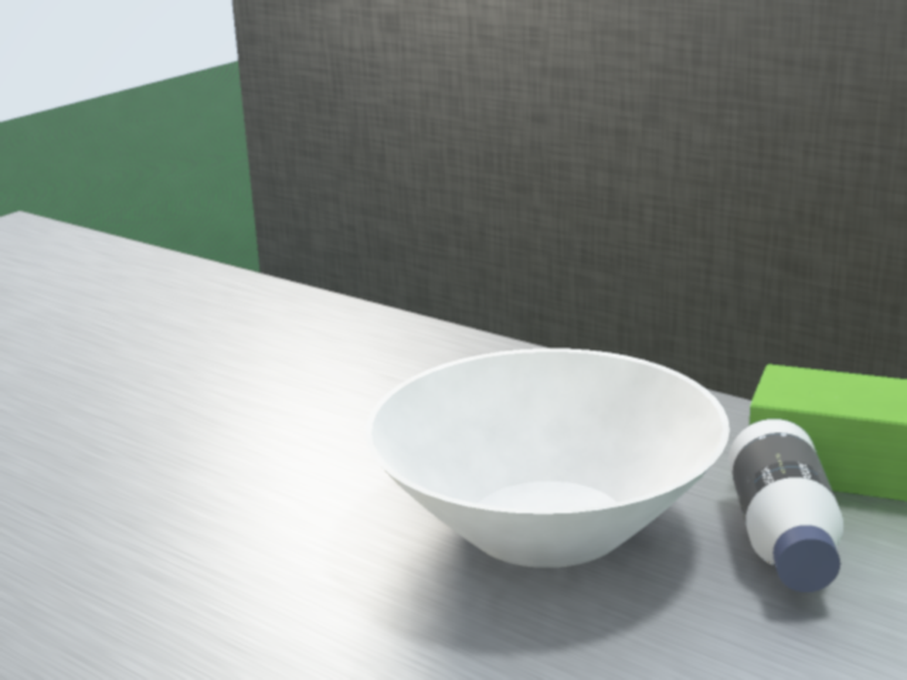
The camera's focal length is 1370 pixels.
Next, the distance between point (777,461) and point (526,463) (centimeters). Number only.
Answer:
15
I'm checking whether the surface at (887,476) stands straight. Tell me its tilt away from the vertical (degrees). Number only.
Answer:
0
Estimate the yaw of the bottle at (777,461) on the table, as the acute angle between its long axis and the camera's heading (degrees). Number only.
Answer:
4
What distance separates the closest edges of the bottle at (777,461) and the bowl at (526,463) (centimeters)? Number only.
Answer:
2
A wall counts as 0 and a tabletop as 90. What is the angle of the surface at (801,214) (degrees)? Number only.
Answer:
0
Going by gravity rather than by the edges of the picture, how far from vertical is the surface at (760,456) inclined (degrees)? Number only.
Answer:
58
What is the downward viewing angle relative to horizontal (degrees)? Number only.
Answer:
23
